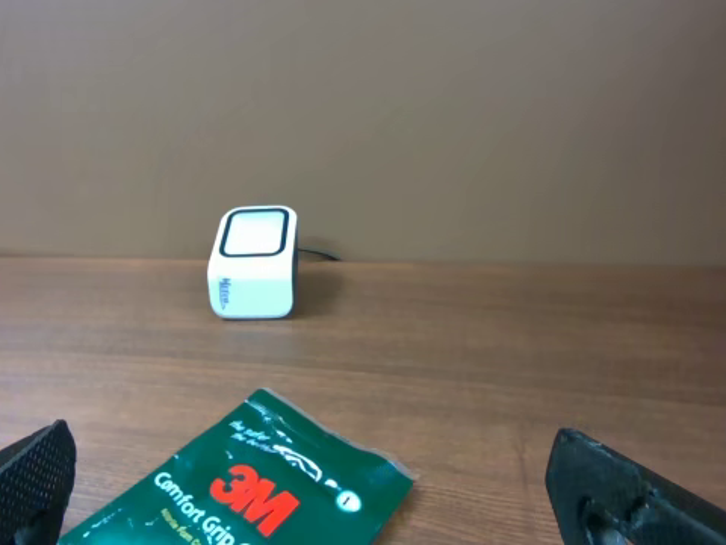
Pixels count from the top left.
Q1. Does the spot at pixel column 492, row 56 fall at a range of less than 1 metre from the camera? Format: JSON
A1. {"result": true}

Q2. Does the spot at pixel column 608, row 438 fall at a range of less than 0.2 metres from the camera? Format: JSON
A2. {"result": false}

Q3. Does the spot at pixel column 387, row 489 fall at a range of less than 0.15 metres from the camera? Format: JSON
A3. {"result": false}

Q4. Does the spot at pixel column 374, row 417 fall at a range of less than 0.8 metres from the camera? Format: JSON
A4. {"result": true}

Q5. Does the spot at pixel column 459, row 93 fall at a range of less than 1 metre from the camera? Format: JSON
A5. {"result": true}

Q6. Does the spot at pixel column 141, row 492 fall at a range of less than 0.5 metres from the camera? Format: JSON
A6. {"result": true}

